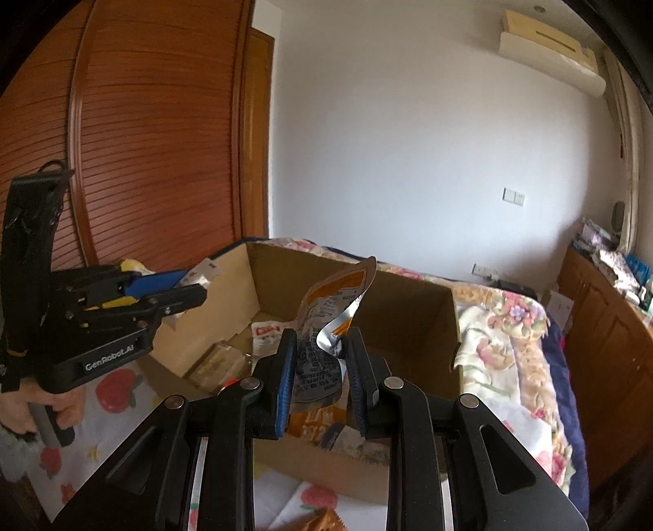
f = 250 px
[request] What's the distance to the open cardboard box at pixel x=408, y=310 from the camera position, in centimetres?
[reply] 30.9 centimetres or so.
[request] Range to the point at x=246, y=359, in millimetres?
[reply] Maybe 296 millimetres.
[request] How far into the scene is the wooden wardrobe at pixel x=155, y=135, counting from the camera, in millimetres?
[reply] Maybe 596 millimetres.
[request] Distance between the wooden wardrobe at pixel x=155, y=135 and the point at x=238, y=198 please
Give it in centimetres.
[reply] Just about 49.2 centimetres.
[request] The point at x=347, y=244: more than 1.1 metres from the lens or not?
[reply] yes
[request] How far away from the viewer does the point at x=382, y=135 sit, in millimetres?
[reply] Depth: 1538 millimetres.
